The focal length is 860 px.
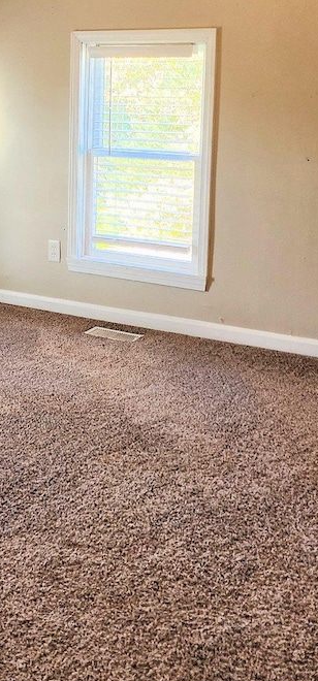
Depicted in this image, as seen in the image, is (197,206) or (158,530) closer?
(158,530)

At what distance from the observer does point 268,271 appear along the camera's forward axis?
13.5 feet

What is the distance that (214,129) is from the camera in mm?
4035

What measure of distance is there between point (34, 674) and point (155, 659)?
0.89 feet

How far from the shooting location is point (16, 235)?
186 inches

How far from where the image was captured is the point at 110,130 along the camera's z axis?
4.35m

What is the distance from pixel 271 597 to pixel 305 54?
242 centimetres

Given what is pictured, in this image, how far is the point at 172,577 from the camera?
2397 mm

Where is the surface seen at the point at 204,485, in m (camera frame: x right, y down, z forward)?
(0.14, 0.45, 2.90)

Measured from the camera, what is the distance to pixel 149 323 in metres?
4.48

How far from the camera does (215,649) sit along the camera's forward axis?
2129mm

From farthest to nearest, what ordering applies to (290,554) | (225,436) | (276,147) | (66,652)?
(276,147) > (225,436) > (290,554) > (66,652)

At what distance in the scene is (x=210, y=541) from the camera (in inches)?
101

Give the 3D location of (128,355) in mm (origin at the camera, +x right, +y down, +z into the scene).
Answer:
(-142, 62, 4051)

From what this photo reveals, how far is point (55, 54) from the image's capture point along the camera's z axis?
4.35 metres

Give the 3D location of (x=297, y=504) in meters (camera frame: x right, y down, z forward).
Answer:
(0.42, 0.49, 2.81)

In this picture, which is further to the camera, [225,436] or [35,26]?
[35,26]

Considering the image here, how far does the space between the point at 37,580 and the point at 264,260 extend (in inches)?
85.2

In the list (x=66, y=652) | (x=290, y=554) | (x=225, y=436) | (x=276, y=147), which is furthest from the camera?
(x=276, y=147)

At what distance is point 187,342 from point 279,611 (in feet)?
6.92

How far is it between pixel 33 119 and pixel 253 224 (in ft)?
4.44

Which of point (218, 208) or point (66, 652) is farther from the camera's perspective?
point (218, 208)

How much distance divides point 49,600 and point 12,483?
63 cm
